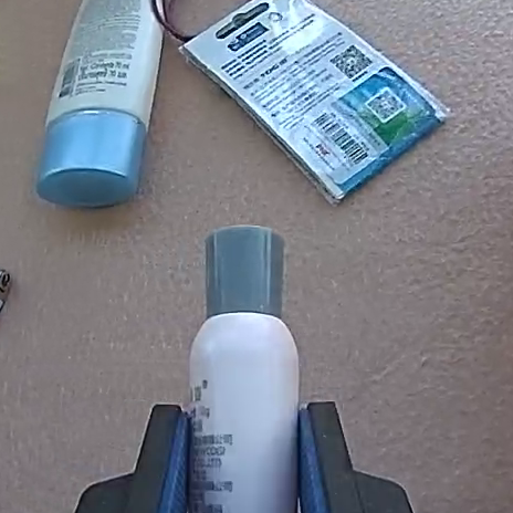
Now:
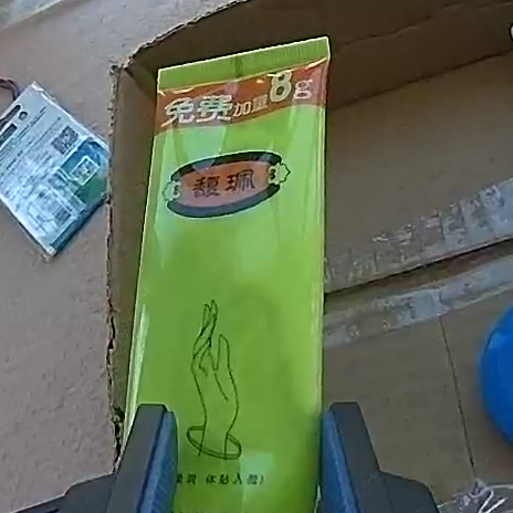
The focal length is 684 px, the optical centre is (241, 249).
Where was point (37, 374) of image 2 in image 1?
[316, 348]
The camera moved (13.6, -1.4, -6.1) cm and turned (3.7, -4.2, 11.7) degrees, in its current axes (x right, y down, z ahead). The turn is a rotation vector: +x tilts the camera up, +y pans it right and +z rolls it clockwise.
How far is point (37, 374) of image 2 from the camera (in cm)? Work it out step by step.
Match in image 1: (316, 348)
Lens distortion: too large to triangulate
Depth ~ 28.1 cm
